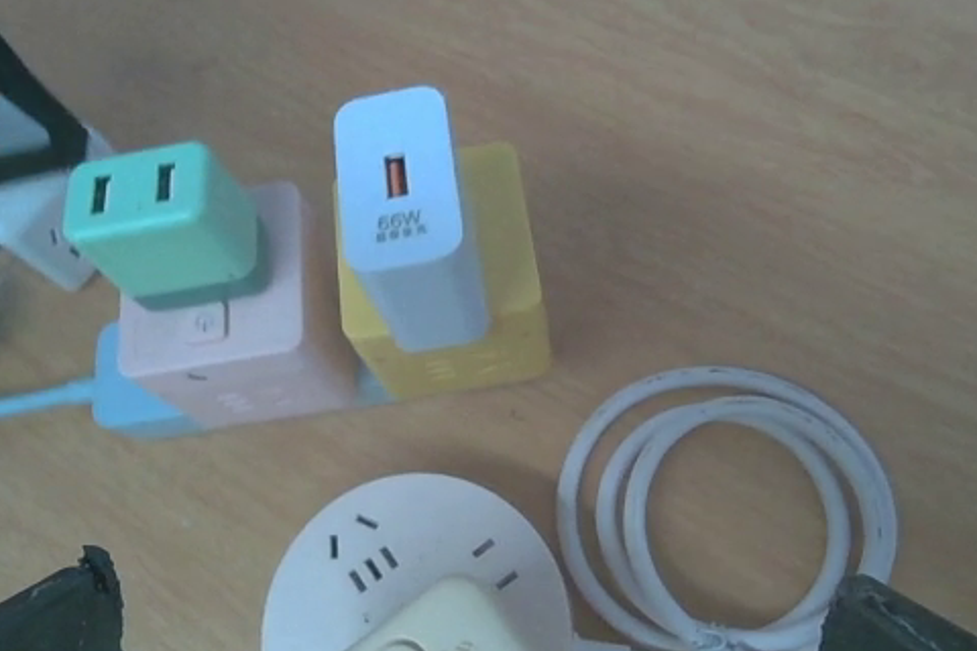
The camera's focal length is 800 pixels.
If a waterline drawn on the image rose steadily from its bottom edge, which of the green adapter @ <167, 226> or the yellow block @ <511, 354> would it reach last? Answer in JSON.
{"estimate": "the green adapter"}

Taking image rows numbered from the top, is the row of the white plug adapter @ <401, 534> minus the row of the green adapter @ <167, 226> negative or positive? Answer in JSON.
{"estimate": "positive"}

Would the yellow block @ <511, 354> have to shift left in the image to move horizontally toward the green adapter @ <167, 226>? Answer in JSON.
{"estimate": "yes"}

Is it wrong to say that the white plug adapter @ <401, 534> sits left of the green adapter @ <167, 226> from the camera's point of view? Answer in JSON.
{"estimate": "yes"}

